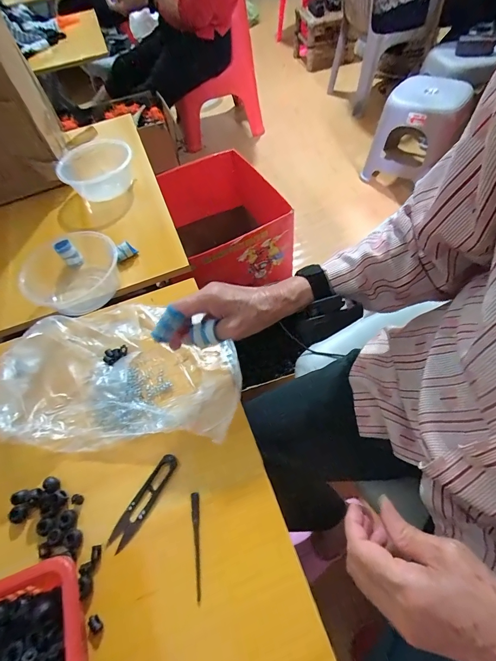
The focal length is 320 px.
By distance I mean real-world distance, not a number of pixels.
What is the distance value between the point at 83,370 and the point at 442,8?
201.2cm

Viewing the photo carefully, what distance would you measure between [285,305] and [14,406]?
325mm

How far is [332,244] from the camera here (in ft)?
4.051

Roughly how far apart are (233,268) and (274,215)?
505 mm

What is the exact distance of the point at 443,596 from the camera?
0.206 meters

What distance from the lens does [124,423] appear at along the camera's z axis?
0.391 meters

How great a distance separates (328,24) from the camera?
6.082 feet

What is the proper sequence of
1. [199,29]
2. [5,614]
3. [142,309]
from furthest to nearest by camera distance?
[199,29] > [142,309] > [5,614]

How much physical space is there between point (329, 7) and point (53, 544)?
2602mm

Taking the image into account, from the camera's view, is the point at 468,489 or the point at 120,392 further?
the point at 120,392

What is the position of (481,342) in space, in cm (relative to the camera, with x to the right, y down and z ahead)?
(16.6, 0.8, 23.1)

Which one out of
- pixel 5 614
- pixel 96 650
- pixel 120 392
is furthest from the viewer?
pixel 120 392

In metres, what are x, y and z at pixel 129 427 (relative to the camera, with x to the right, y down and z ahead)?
(-0.140, 0.116, 0.386)

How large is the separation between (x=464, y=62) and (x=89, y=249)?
5.127 ft

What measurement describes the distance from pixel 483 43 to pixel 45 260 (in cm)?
173.7

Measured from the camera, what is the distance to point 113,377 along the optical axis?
41.7 centimetres

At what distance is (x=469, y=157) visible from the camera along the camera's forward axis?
24.2 cm

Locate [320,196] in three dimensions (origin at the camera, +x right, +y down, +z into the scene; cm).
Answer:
(45.5, -84.0, 203.8)

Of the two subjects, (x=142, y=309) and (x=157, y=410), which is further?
(x=142, y=309)

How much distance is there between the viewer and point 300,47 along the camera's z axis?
1.949m

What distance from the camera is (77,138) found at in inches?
28.56

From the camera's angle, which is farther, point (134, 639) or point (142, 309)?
point (142, 309)

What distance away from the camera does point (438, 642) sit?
21.0cm
